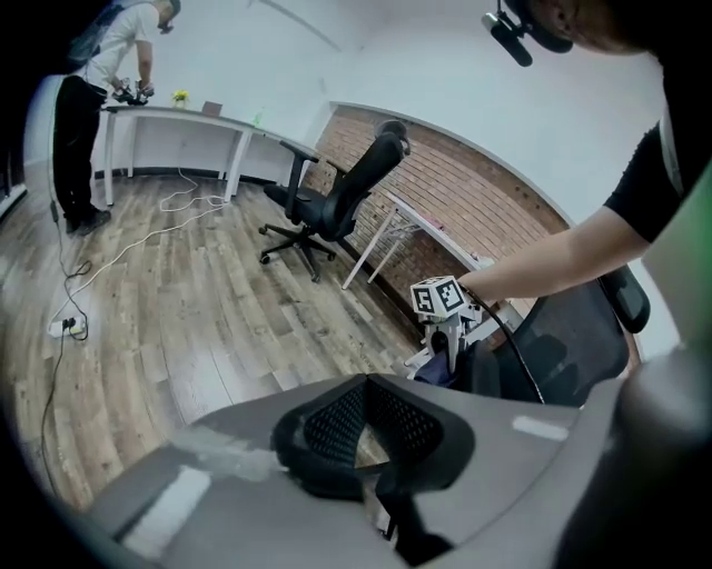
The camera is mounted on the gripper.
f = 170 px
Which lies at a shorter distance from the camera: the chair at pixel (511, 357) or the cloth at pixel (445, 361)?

the cloth

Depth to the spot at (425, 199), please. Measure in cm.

119.0 cm

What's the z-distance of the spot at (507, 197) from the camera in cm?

84.3 cm

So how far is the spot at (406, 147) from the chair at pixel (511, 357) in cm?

107.1 cm

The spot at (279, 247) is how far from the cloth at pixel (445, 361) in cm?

111.3 cm

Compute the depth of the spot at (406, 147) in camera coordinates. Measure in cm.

73.0 cm

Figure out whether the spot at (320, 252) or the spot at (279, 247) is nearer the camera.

the spot at (279, 247)

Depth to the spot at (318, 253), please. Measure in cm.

143.3 cm

